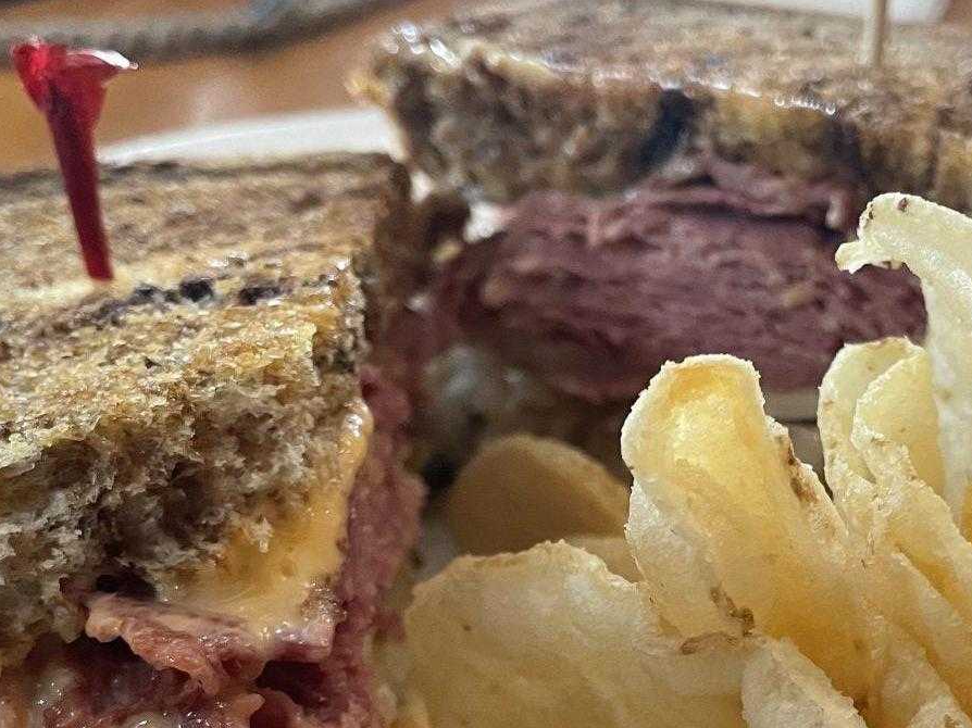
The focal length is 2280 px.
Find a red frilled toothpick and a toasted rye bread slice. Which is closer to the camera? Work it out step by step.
Red frilled toothpick: at (73, 129), depth ≈ 23.0 cm
Toasted rye bread slice: at (873, 132), depth ≈ 27.1 cm
Comparison: 23.0 < 27.1
Closer to the camera: red frilled toothpick
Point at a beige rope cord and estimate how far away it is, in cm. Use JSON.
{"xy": [153, 36], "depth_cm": 41.3}
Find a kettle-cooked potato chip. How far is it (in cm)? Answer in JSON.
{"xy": [971, 629], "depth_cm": 18.5}
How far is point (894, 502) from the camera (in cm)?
18.6
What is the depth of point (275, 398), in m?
0.215
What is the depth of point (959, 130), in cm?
27.2
